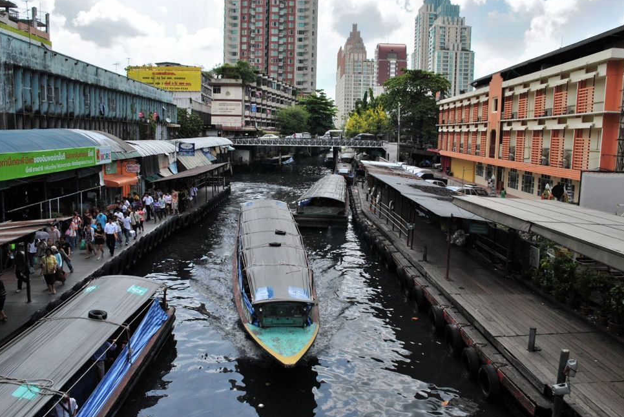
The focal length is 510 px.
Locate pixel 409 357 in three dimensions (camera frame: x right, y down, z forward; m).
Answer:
(3.13, 4.76, 16.37)

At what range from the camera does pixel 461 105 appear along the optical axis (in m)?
57.7

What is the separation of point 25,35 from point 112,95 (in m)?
16.3

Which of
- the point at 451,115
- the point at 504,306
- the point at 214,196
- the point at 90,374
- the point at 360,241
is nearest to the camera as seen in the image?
the point at 90,374

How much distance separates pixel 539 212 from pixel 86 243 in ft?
62.9

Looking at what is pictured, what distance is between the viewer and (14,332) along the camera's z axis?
14.4 meters

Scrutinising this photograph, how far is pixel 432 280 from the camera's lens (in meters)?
19.9

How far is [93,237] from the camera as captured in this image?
22697 mm

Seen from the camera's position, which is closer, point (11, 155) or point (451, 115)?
point (11, 155)

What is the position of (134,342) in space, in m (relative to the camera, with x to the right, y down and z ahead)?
(-4.68, 3.54, 13.61)

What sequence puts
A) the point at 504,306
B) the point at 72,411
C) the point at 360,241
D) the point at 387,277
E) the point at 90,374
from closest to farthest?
the point at 72,411, the point at 90,374, the point at 504,306, the point at 387,277, the point at 360,241

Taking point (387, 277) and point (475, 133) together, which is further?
point (475, 133)

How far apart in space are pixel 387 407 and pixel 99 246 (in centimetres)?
1475

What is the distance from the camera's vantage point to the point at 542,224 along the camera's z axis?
15128 mm

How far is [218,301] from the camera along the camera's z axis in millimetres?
20927

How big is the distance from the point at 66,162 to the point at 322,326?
13863 millimetres

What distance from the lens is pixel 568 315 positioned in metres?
15.8

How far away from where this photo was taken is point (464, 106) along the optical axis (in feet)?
186

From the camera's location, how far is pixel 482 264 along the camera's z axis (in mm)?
22137

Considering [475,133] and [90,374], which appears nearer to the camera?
[90,374]

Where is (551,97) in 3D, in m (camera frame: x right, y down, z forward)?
(17.17, -7.92, 36.49)

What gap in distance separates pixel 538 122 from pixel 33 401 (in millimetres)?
37601

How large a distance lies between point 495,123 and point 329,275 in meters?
28.4
